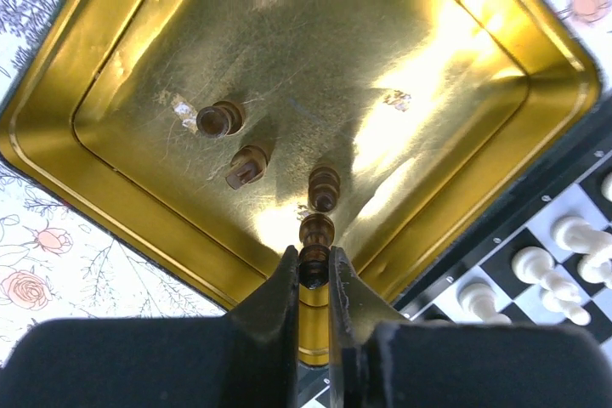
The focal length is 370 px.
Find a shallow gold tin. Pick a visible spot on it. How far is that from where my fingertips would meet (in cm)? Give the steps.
Where the fingertips would meet: pixel (316, 253), depth: about 14.9 cm
Shallow gold tin: pixel (414, 93), depth: about 18.0 cm
Ahead = object depth - fingertip depth = 18.0 - 14.9 = 3.1 cm
Right of the fingertips: about 4.8 cm
Down from the fingertips: about -7.5 cm
Total distance = sqrt(ahead^2 + right^2 + down^2) = sqrt(3.1^2 + 4.8^2 + (-7.5)^2) = 9.4 cm
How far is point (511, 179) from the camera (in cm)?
14.8
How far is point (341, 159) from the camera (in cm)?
19.0
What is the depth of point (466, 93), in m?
0.180
